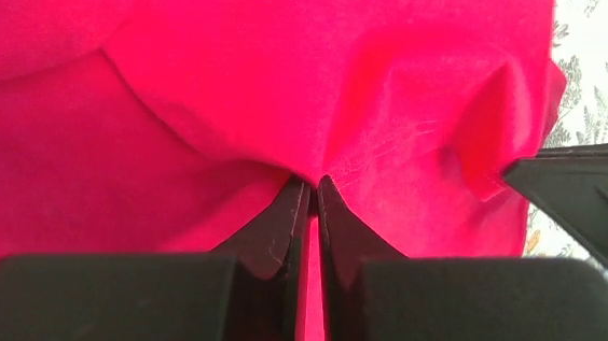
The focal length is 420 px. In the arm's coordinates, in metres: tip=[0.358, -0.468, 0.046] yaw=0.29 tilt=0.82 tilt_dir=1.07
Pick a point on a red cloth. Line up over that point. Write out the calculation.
Red cloth: pixel (199, 34)
Spot straight below the gripper: (281, 164)
Gap right in the picture: about -0.031 m
Gap up in the picture: about 0.051 m
Picture right, in the arm's axes = (cos(yaw), sin(yaw)) = (cos(0.29), sin(0.29)) = (0.958, 0.286)
Picture up, in the arm's axes = (-sin(yaw), cos(yaw)) = (-0.286, 0.958)
Move = gap right * picture right + gap up * picture up = -0.031 * (0.958, 0.286) + 0.051 * (-0.286, 0.958) = (-0.044, 0.040) m
New position = tip + move = (0.358, -0.468) + (-0.044, 0.040) = (0.314, -0.428) m
Distance to move = sqrt((-0.044)^2 + 0.040^2) = 0.059 m
Lined up already (within 0.02 m)? 0.059 >= 0.02, so no
